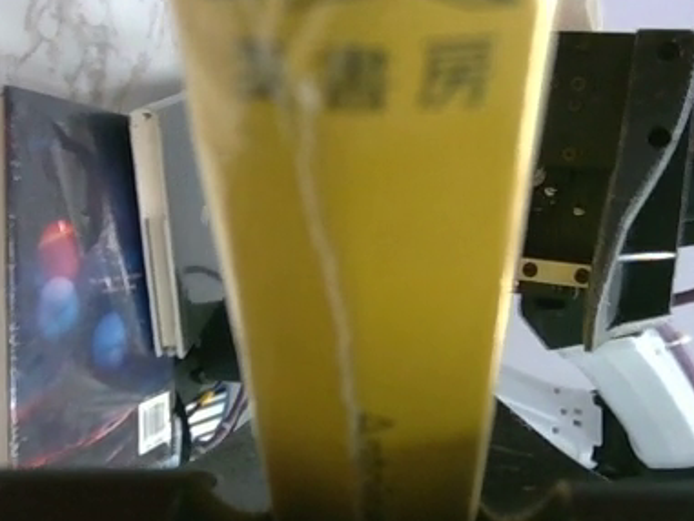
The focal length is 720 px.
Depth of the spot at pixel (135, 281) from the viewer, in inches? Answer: 16.8
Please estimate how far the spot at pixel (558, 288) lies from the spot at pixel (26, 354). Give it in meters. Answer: 0.246
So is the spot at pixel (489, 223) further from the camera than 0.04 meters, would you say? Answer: Yes
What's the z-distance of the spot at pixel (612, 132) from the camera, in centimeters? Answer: 24.5
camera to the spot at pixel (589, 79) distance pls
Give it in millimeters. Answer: 247
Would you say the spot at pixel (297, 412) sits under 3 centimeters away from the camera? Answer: No
